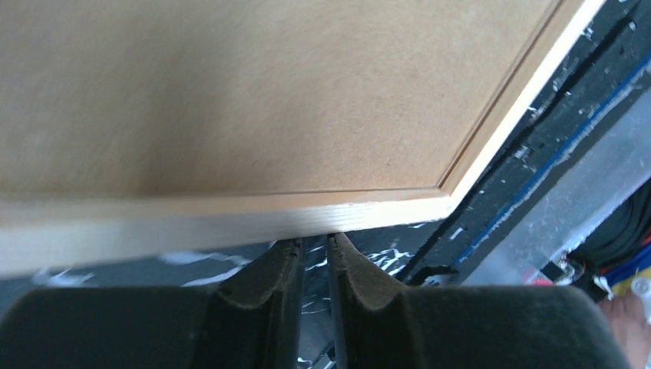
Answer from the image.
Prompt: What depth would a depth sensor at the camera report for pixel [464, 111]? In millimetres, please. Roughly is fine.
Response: About 168mm.

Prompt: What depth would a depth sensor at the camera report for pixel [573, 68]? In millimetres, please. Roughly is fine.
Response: About 192mm.

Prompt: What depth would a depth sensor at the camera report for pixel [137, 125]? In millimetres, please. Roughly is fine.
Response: About 88mm.

